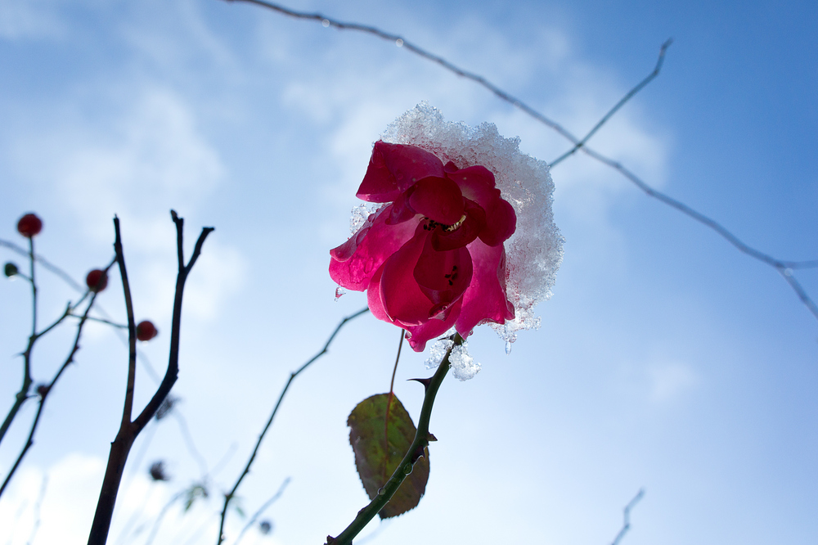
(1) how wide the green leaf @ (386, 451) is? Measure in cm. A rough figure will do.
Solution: Maybe 3 cm.
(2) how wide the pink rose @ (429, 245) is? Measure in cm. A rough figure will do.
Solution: Maybe 6 cm.
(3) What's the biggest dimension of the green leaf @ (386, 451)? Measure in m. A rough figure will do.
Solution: It's 0.04 m long.
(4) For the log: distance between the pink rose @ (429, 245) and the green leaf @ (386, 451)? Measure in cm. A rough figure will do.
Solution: About 8 cm.
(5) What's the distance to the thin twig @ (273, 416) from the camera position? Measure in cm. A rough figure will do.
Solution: Somewhere near 22 cm.
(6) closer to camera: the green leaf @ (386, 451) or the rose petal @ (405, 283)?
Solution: The rose petal, it seems.
